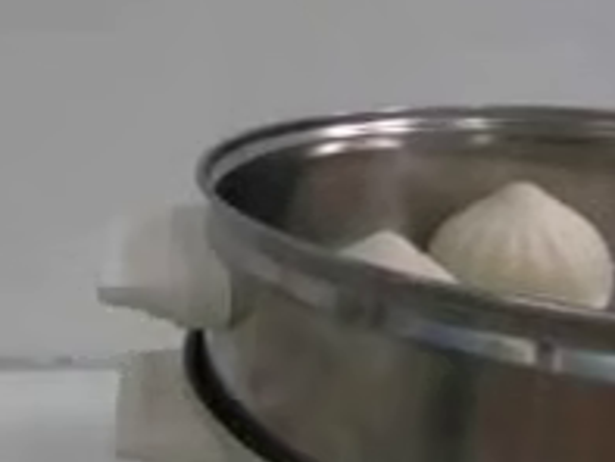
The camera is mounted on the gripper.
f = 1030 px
How much farther point (57, 82) is than the steamer seen at (535, 435) from the camera: 39.4 cm.
From where the picture was taken, point (366, 373) is about 29.0 cm away.
Measured from the camera, point (154, 191) is 69.7 cm away.
